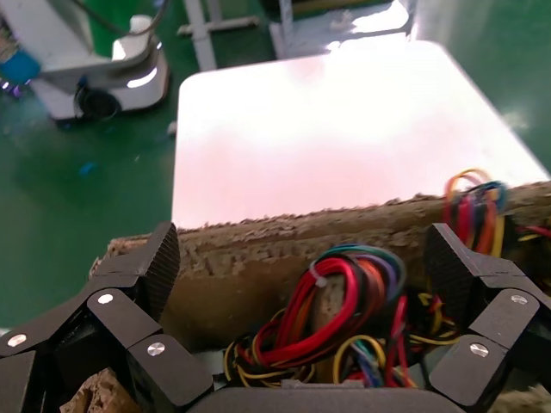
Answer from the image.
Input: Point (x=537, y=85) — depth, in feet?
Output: 5.2
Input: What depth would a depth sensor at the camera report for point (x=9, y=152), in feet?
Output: 6.4
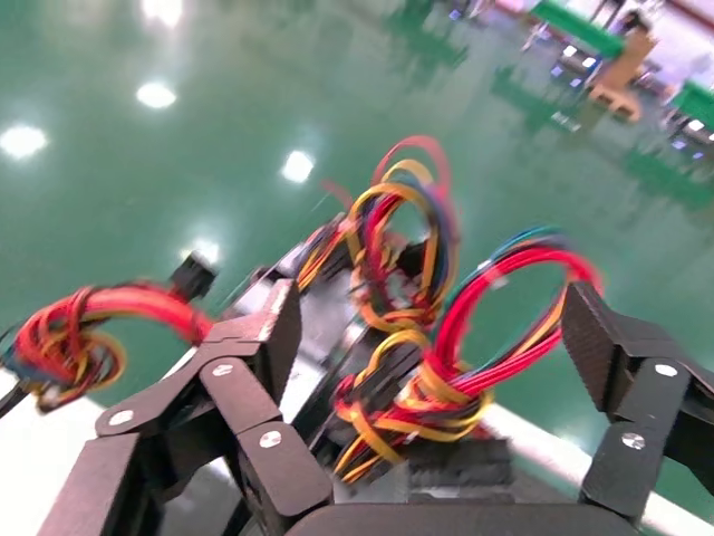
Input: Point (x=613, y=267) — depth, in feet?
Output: 7.7
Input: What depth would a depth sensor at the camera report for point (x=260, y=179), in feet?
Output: 6.1
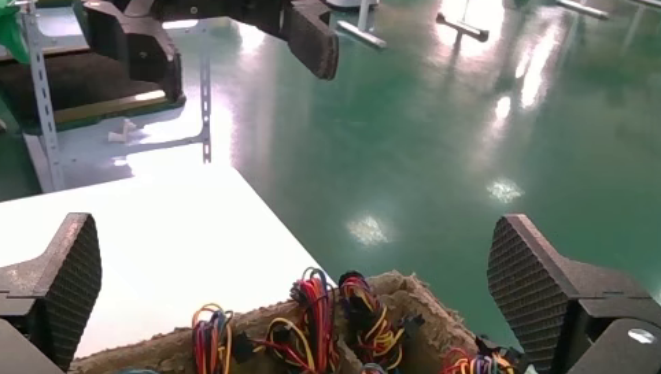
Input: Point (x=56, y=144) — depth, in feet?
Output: 5.3
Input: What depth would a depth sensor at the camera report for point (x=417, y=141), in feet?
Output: 8.4
